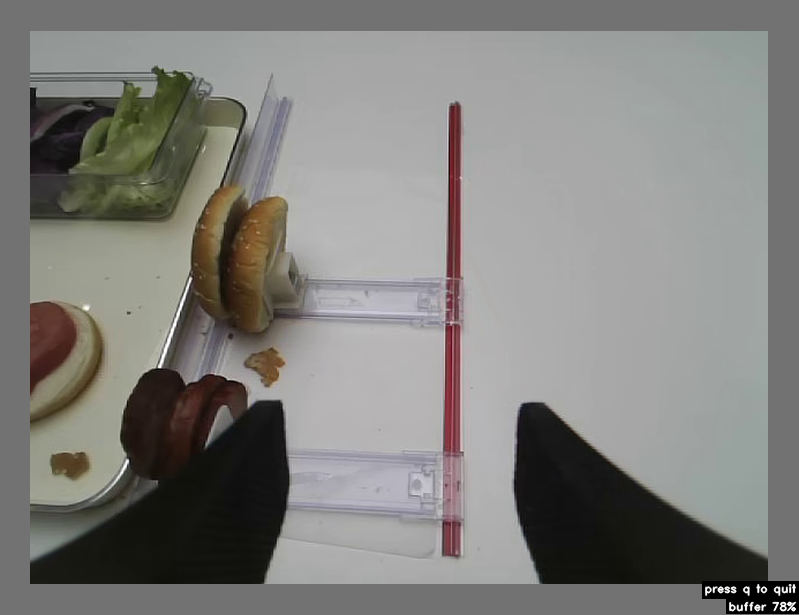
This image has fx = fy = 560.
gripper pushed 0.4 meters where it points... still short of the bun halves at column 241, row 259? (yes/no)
No
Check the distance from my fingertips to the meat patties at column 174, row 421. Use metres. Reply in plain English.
I'd put it at 0.21 meters.
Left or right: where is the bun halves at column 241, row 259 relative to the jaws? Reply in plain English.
Left, no doubt.
